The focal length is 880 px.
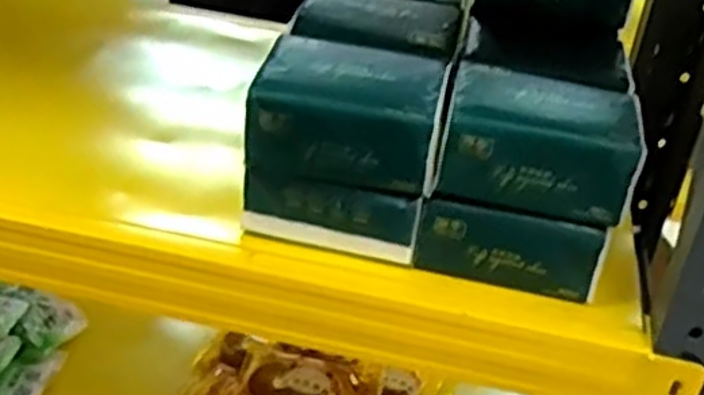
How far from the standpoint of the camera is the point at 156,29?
0.880 meters

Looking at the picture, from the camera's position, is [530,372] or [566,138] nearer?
[566,138]

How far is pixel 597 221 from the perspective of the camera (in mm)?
538

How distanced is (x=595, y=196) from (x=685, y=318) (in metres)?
0.089

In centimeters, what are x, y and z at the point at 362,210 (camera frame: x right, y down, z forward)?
(0.7, 0.8, 56.3)

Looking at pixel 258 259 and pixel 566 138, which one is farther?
pixel 258 259

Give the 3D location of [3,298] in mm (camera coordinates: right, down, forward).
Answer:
(-382, 110, 972)

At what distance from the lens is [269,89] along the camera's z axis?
0.532 m

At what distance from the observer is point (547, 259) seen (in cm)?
55.4

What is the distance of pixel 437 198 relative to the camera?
0.548m

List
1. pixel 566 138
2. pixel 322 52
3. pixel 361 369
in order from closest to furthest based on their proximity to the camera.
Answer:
pixel 566 138 → pixel 322 52 → pixel 361 369

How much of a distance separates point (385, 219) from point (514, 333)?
10.9 cm

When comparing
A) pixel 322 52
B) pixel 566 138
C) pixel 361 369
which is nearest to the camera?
pixel 566 138

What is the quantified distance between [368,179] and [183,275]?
0.146m

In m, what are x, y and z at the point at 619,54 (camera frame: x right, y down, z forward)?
(0.188, -0.100, 0.611)

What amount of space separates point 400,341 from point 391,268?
4.9cm

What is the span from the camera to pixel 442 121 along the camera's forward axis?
0.521 m

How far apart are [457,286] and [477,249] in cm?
2.9

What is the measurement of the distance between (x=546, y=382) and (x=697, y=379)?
95 mm

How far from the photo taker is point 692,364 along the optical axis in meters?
0.538

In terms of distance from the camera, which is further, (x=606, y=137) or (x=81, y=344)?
(x=81, y=344)

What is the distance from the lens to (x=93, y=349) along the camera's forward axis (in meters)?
0.980

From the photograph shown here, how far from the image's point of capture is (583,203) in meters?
0.534
